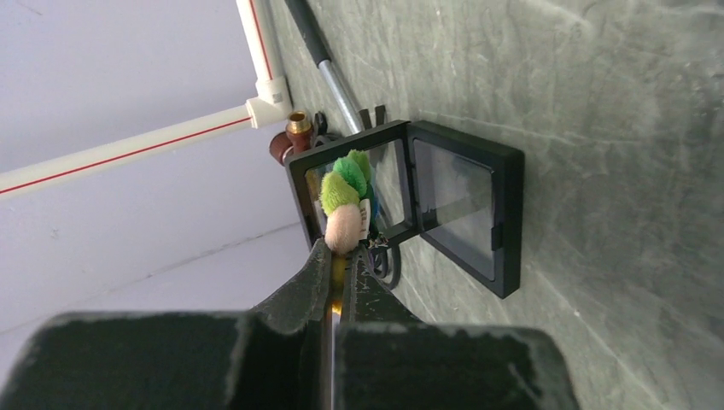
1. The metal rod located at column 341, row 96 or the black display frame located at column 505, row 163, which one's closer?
The black display frame
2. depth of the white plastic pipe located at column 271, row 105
16.1 in
